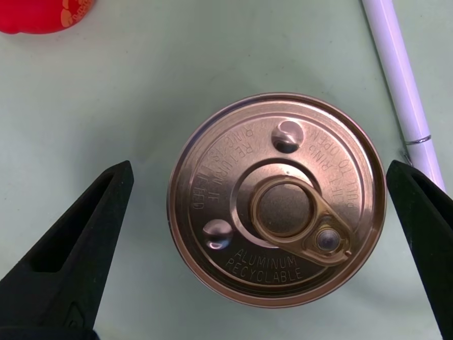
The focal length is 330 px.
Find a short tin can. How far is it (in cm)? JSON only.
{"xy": [277, 199], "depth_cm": 10.3}
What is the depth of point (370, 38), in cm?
12.9
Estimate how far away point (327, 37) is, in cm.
12.8
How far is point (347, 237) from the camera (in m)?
0.10
